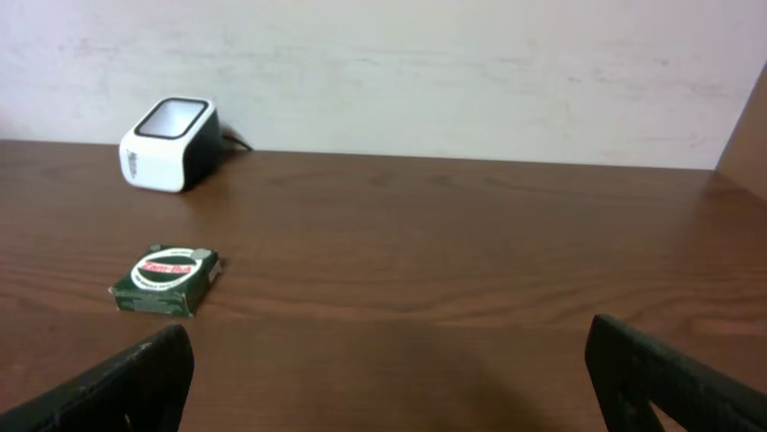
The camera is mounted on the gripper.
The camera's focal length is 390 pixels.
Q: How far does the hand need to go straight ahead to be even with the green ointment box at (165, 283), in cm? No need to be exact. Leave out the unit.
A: 19
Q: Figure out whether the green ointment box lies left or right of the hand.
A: left
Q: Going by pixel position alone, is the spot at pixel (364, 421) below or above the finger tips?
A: below
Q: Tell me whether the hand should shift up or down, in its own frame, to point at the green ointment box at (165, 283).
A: down
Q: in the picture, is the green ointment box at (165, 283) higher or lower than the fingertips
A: higher
